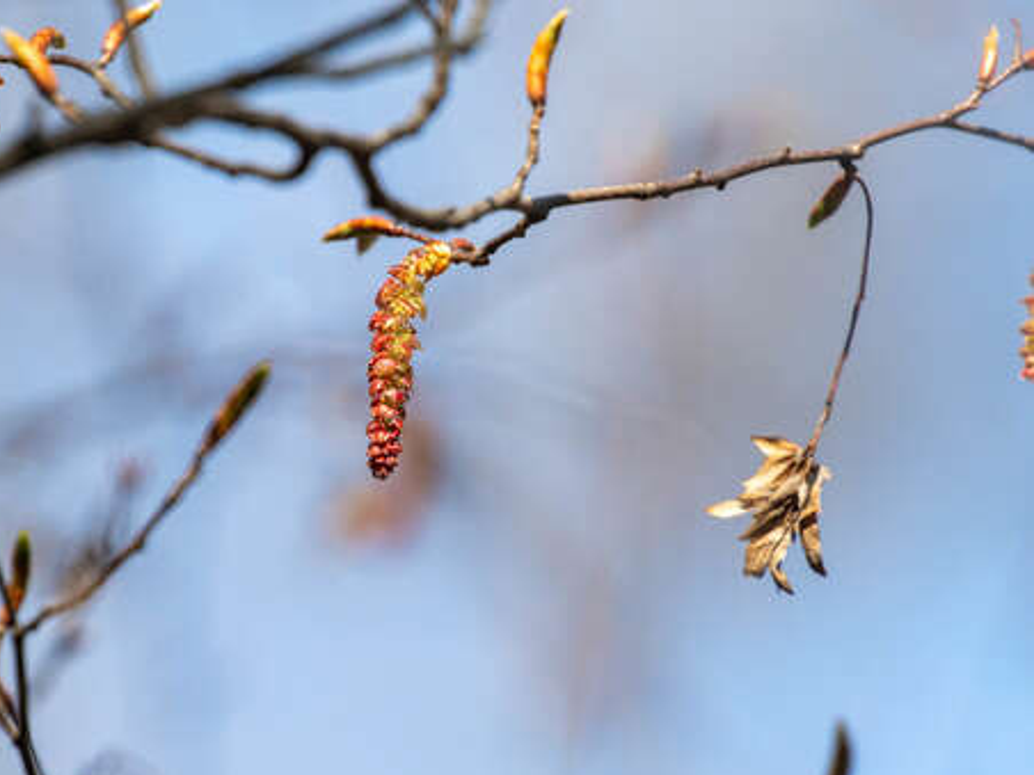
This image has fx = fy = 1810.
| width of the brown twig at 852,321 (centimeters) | 0.1 |
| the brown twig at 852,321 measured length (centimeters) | 4.2 |
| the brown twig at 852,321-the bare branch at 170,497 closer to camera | bare branch |
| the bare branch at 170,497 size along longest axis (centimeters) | 4.4 |
